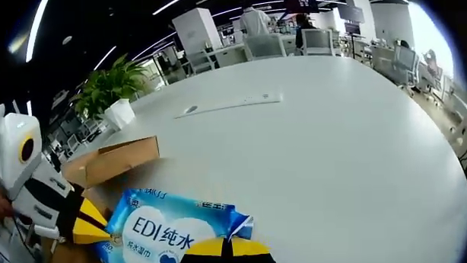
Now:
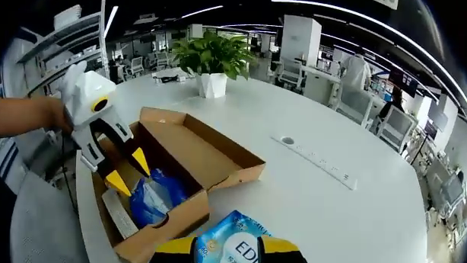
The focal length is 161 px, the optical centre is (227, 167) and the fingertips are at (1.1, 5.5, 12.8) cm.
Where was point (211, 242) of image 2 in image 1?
[115, 236]
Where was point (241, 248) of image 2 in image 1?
[138, 226]
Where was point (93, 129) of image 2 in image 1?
[31, 189]
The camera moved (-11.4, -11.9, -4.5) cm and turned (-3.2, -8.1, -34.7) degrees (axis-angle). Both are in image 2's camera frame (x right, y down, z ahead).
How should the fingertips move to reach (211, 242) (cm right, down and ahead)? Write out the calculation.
Same point in image 1: (115, 236)
Lens distortion: too large to triangulate
Depth by eye ≈ 21.7 cm
Right of the camera ≈ -2.4 cm
Down from the camera ≈ 10.9 cm
Offset = (right, down, depth) − fingertips = (-2.4, 10.9, 21.7) − (1.1, 5.5, 12.8) = (-3.5, 5.4, 8.9) cm
If I closed now, would that point be between the fingertips? no
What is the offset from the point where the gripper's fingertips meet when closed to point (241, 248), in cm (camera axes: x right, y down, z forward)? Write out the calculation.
Same point in image 1: (138, 226)
Lens distortion: too large to triangulate
Depth by eye ≈ 21.1 cm
Right of the camera ≈ 2.0 cm
Down from the camera ≈ 11.6 cm
Offset = (right, down, depth) − fingertips = (2.0, 11.6, 21.1) − (1.1, 5.5, 12.8) = (0.9, 6.1, 8.3) cm
If I closed now, would that point be between the fingertips? no
